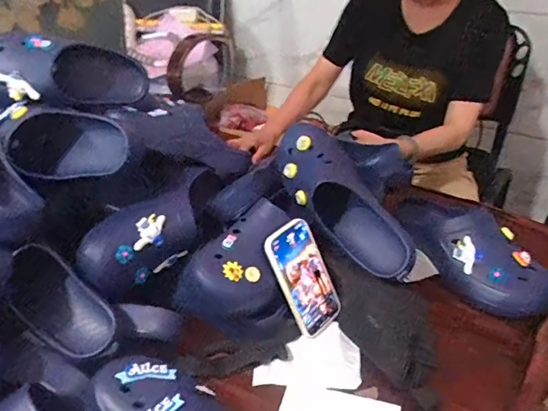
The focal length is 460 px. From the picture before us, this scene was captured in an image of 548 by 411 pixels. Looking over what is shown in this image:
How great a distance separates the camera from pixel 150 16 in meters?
2.01

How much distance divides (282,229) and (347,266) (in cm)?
12.3

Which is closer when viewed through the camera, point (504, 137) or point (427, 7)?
point (427, 7)

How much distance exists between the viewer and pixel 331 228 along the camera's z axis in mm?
709

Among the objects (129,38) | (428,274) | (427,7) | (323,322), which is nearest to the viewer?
(323,322)

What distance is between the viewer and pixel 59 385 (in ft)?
1.79

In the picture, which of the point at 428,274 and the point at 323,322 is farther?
the point at 428,274

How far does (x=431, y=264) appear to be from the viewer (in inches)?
31.48

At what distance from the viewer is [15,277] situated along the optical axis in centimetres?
55.4

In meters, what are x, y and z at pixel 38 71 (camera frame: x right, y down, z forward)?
(-0.344, -0.196, 0.670)

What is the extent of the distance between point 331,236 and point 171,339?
0.28 meters

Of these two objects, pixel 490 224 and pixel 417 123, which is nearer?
pixel 490 224

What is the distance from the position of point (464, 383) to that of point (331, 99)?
1526 millimetres

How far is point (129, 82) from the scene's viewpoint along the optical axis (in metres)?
0.73

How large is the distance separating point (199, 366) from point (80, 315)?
6.75 inches

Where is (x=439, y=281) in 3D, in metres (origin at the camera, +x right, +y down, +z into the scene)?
(0.278, 0.127, 0.778)

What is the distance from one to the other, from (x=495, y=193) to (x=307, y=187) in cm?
81.3

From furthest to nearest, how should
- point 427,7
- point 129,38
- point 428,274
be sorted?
point 129,38
point 427,7
point 428,274

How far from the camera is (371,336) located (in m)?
0.65

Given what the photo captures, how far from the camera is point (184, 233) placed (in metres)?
0.73

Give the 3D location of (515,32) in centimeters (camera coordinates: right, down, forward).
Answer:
(68.9, -49.5, 132.7)

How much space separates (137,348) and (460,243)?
0.52 metres

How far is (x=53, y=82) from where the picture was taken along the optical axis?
2.216 feet
